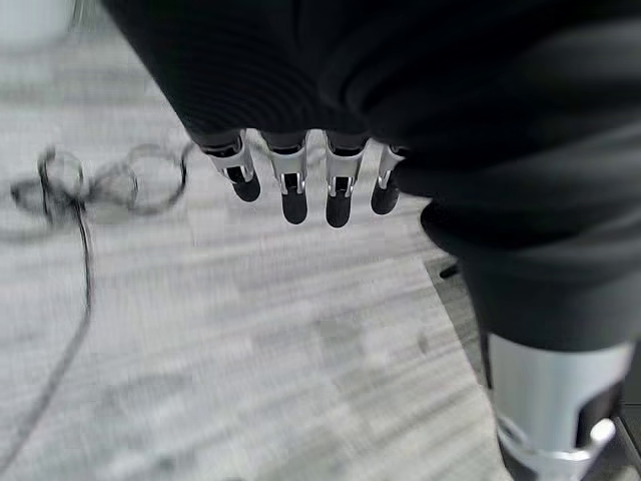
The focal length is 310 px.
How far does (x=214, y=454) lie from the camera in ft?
1.695

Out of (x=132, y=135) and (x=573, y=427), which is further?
(x=132, y=135)

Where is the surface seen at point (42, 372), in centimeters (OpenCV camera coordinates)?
(-41.2, 16.5, 45.3)

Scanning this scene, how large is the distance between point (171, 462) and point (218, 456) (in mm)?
70

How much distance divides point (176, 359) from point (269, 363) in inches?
6.37

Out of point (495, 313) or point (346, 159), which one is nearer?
point (495, 313)

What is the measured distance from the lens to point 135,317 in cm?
52.2

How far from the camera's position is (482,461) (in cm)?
75.4

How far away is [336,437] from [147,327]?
1.325 feet

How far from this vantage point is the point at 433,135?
0.056 meters

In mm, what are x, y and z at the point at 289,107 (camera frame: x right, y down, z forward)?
(-9, -36, 75)

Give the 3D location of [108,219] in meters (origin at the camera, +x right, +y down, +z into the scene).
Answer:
(-0.378, -0.067, 0.545)

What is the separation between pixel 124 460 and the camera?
18.34 inches

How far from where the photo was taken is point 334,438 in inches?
24.06

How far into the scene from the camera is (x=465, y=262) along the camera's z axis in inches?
2.74

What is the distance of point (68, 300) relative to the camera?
1.606 ft

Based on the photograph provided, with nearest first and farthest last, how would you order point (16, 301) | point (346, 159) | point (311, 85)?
1. point (311, 85)
2. point (346, 159)
3. point (16, 301)

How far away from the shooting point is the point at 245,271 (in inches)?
24.74

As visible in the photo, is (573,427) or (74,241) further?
(74,241)

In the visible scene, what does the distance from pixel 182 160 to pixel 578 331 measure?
27.43 inches

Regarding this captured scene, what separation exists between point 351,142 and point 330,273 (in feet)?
1.964

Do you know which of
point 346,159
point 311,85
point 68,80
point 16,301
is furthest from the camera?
point 68,80

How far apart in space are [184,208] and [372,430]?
586mm
